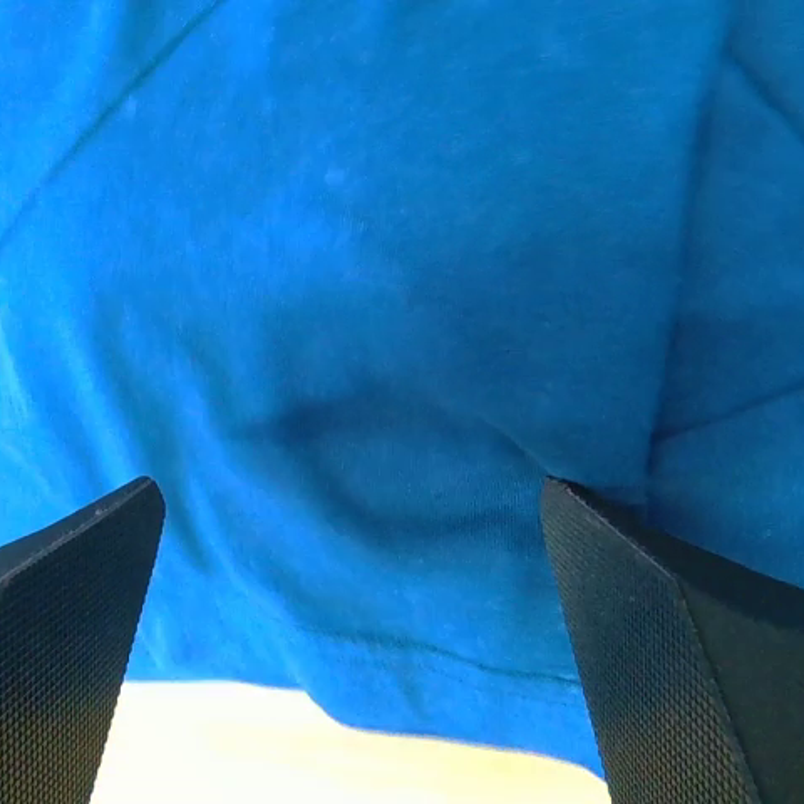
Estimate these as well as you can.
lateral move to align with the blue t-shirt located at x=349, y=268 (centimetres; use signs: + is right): 0.1
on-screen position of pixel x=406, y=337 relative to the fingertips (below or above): above
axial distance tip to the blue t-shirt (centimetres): 2.9
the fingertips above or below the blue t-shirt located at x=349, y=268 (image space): below
